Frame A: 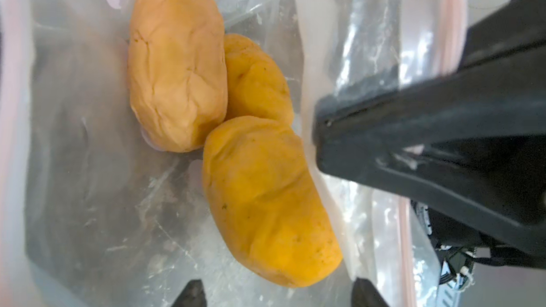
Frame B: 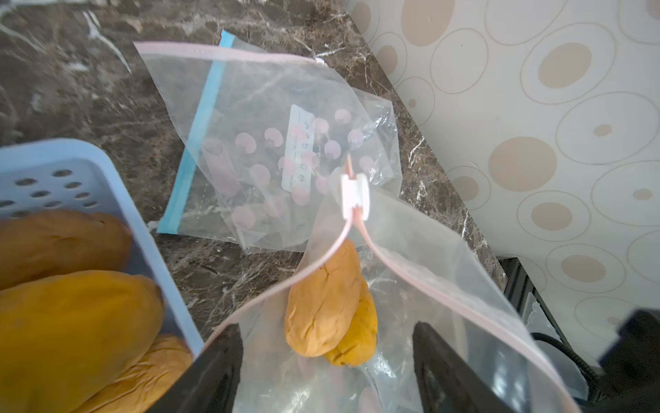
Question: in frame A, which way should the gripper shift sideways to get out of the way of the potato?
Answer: right

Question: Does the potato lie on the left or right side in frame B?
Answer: left

